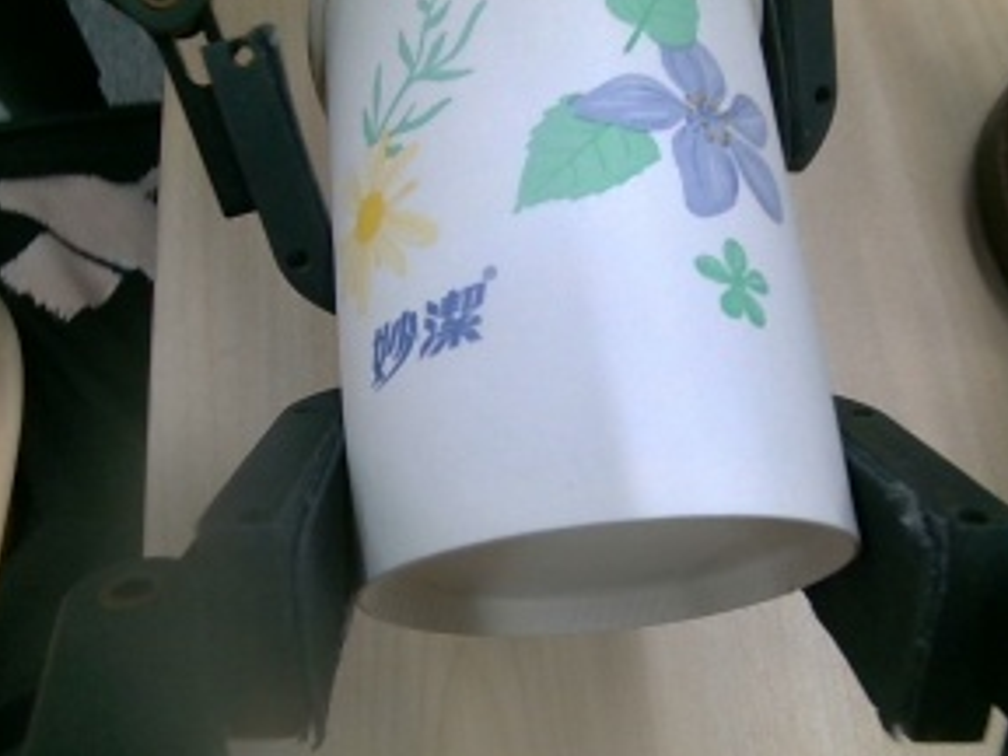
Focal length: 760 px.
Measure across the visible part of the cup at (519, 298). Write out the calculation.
Real size ≈ 4.5 cm
Opposite edges: (338, 314), (802, 274)
Size in the image = √((802 - 338)² + (314 - 274)²) = 466 px
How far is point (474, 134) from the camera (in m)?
0.067
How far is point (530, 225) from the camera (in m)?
0.063
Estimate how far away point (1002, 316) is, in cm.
17.3
